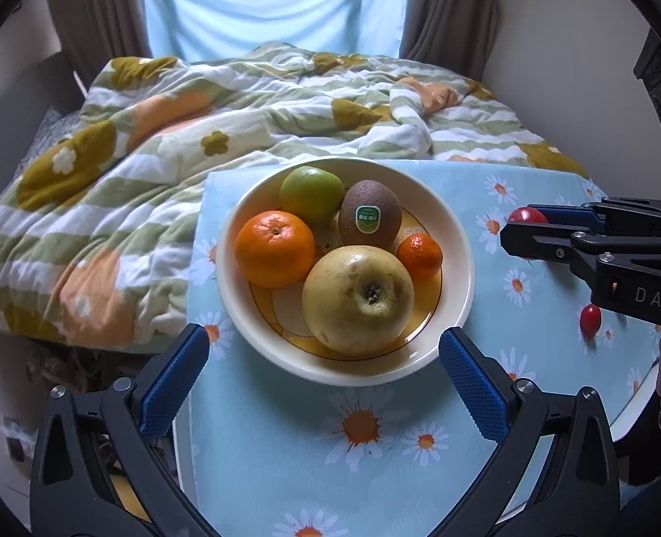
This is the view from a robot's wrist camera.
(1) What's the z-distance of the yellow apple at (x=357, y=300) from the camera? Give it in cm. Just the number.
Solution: 14.6
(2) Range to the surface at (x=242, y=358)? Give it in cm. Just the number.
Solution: 18.7
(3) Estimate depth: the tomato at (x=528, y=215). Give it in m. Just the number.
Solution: 0.124
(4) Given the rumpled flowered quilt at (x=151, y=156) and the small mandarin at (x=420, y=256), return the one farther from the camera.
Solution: rumpled flowered quilt
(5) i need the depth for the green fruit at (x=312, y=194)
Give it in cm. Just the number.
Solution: 20.3
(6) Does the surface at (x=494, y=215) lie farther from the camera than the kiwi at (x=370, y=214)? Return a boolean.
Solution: true
